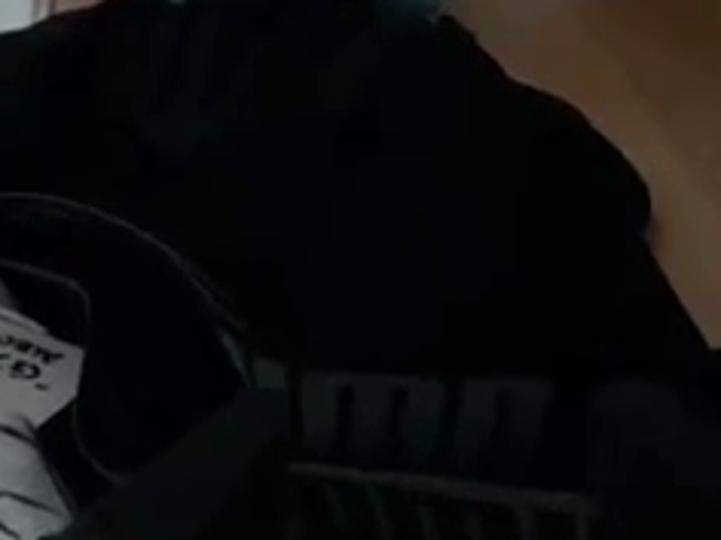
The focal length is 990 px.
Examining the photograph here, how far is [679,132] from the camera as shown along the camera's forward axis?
0.26m

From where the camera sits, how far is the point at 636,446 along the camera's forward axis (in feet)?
0.30

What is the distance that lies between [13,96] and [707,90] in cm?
18.0

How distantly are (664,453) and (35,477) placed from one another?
11.5 cm

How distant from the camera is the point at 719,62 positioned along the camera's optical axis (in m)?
0.27

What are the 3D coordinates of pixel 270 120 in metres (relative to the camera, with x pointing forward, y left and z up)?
(0.212, 0.019, 0.032)

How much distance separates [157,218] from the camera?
0.20m

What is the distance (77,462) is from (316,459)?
0.05 m

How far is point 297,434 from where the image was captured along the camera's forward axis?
0.505 feet

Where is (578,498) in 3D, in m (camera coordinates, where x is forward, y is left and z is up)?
(0.147, -0.032, -0.034)

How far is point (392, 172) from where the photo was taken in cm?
19.9

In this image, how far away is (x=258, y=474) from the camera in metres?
0.09

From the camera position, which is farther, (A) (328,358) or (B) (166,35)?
(B) (166,35)

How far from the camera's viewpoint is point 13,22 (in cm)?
33.5

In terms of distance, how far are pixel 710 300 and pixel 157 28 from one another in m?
0.15

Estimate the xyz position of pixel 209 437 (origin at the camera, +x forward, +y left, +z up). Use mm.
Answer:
(90, 14, -15)

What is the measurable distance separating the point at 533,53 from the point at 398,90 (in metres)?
0.09

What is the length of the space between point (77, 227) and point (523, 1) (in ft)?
0.56

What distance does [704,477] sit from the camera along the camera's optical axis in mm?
82
